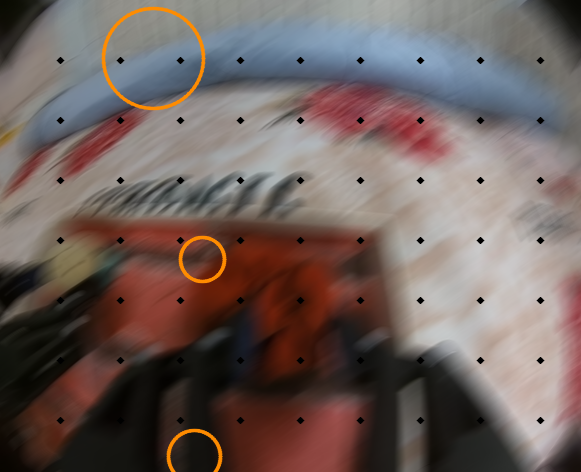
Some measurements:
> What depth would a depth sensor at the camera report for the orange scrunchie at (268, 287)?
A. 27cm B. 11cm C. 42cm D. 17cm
B.
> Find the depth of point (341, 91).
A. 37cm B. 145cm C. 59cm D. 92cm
A.
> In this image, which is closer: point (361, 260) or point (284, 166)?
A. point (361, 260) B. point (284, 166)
A.
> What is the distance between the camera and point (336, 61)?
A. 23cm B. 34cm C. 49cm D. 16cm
B.
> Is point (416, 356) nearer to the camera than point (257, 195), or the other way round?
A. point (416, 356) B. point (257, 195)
A.
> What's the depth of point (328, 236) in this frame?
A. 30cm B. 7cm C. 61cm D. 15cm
D.
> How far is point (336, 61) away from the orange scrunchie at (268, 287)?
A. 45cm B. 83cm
A.
